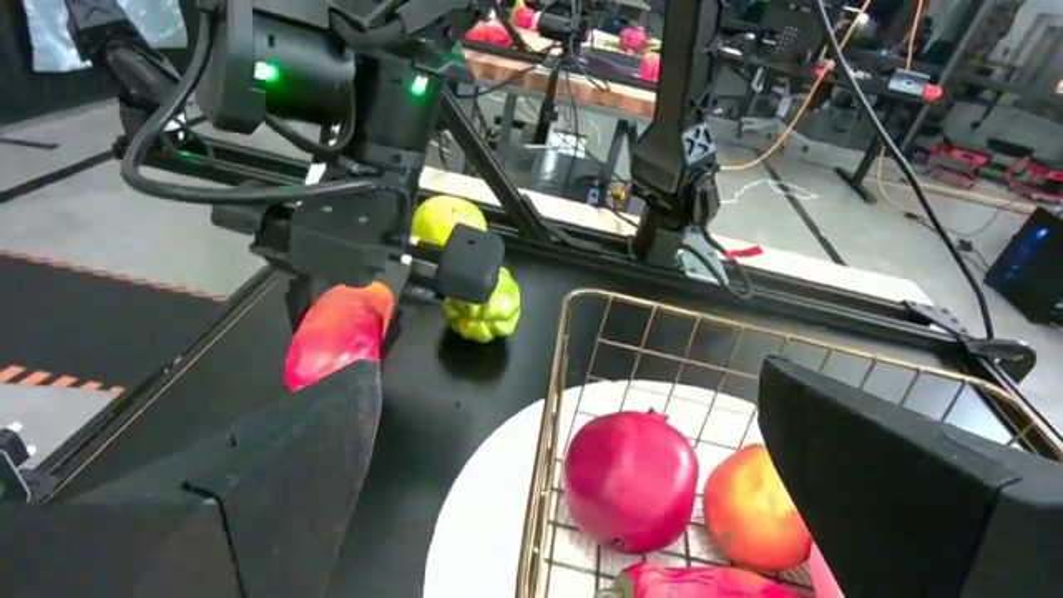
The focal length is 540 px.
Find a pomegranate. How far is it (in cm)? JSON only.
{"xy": [628, 459], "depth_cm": 30.0}
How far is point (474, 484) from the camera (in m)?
0.346
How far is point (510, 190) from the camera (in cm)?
58.5
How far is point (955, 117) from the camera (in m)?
4.171
